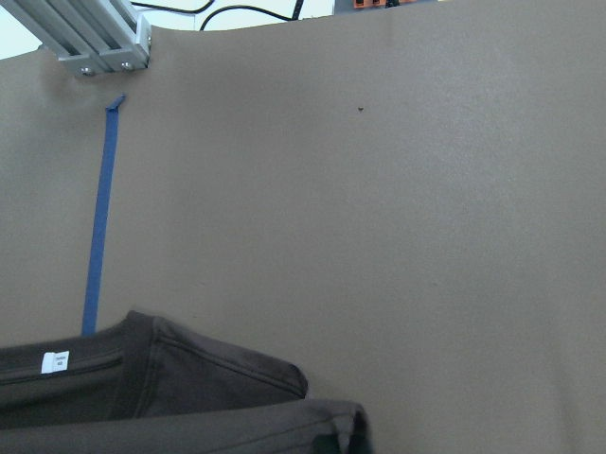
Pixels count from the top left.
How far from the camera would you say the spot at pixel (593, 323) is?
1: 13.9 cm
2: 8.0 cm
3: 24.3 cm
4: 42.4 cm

3: 24.3 cm

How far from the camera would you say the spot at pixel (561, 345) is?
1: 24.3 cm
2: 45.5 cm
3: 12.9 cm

1: 24.3 cm

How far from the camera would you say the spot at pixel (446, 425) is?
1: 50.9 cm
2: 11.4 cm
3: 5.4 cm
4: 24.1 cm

4: 24.1 cm

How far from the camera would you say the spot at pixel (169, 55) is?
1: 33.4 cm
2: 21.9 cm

1: 33.4 cm

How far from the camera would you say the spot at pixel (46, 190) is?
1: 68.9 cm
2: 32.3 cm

2: 32.3 cm

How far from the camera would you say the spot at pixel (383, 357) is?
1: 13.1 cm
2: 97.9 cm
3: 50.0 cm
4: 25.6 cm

4: 25.6 cm

